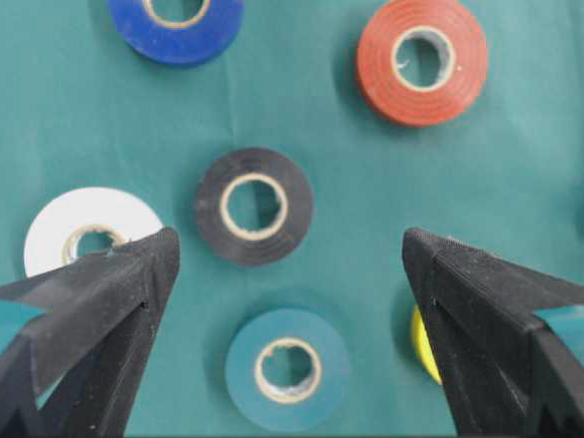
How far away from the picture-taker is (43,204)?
0.371 metres

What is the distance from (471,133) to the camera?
39.0cm

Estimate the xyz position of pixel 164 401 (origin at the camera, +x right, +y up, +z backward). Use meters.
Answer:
(-0.076, -0.109, -0.381)

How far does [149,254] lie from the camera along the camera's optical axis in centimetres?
14.1

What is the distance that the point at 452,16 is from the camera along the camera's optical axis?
368 mm

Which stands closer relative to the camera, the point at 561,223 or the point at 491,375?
the point at 491,375

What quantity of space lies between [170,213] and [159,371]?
0.309 feet

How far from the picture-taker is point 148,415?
14.98 inches

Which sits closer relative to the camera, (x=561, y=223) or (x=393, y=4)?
(x=393, y=4)

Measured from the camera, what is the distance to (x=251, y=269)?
0.382 m

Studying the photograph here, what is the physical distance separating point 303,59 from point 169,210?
0.120 m

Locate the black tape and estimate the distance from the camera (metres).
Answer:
[254,205], 0.381 metres

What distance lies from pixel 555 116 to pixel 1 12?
336 millimetres

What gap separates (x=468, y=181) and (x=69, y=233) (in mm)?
237

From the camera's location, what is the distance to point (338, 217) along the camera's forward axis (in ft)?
1.264

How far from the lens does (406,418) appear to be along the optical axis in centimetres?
39.3

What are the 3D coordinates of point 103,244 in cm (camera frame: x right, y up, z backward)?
(-11.0, -1.5, -37.0)

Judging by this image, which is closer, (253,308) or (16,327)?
(16,327)
